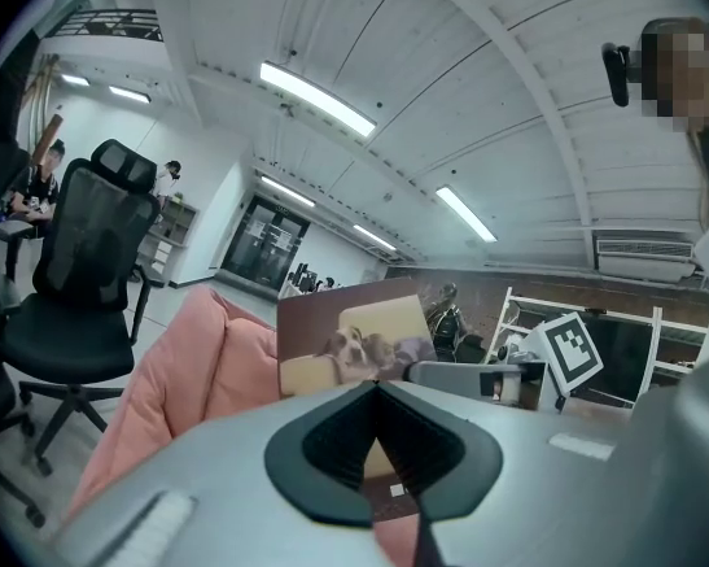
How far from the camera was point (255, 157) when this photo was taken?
3205 mm

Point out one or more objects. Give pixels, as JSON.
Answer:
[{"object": "armchair", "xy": [179, 375]}]

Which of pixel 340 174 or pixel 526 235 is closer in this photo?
pixel 526 235

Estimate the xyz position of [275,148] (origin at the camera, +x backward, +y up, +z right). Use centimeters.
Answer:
(-282.8, 225.4, -136.4)

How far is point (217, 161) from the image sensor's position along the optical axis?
7.883ft

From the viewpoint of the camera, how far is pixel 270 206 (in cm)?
448.4

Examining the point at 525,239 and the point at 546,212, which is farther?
the point at 525,239

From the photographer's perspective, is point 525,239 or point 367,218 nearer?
point 525,239

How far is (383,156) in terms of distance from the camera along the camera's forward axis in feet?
7.32

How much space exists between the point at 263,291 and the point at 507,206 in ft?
16.75

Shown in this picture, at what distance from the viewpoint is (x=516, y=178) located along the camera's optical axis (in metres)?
1.52

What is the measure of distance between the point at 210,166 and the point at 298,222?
8.391 feet

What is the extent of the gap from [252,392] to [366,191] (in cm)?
338.4

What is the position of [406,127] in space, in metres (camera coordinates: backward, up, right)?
(-1.660, 1.619, 0.499)

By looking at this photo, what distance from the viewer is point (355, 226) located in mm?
4093

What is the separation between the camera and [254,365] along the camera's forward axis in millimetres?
447

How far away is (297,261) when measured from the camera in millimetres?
4639

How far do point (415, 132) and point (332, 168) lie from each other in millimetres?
1604
